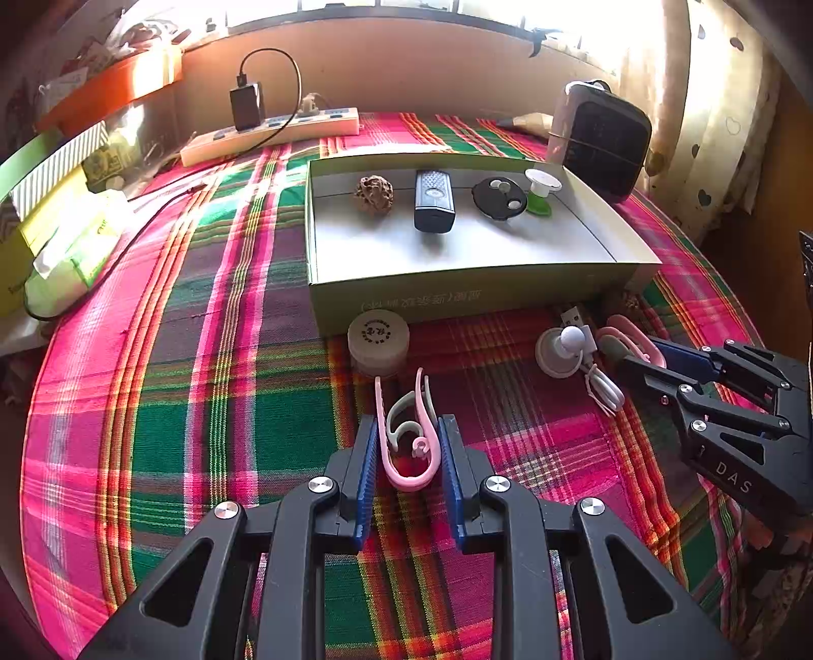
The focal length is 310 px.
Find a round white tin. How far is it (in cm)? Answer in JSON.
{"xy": [378, 338], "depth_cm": 13.3}
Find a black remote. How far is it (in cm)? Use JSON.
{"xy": [433, 201], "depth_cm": 19.4}
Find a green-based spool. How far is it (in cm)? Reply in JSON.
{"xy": [541, 196], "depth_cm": 23.2}
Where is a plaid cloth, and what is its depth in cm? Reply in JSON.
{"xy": [204, 405], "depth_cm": 12.8}
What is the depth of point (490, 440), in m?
0.130
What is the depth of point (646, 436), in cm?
13.2
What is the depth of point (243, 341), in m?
0.149
